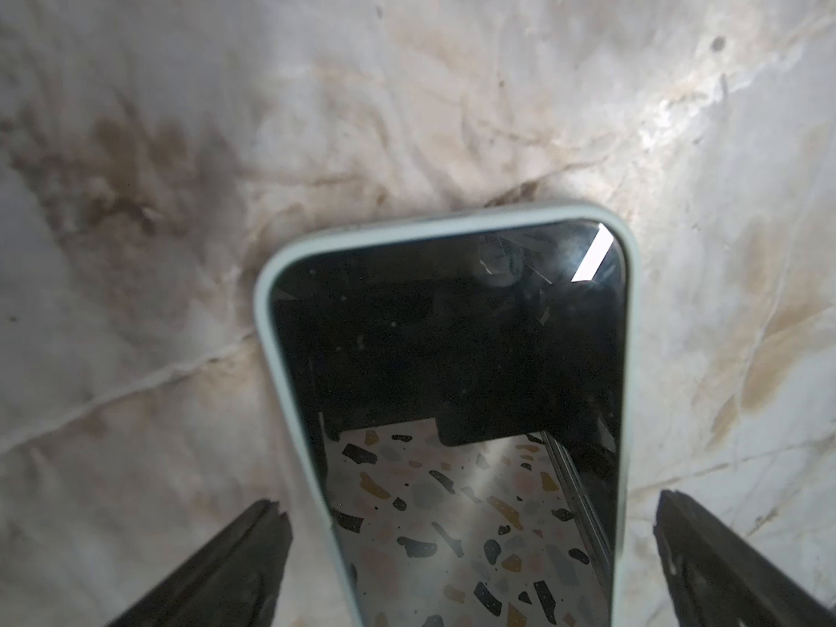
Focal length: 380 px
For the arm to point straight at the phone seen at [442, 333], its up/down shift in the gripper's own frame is 4.5 centimetres up.
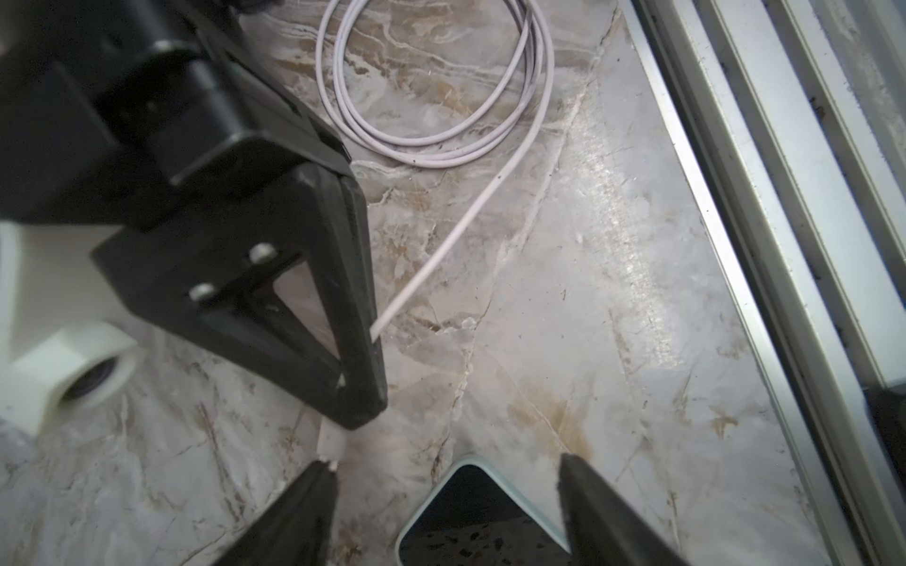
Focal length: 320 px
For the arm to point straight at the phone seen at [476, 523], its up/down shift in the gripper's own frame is 9.3 centimetres down.
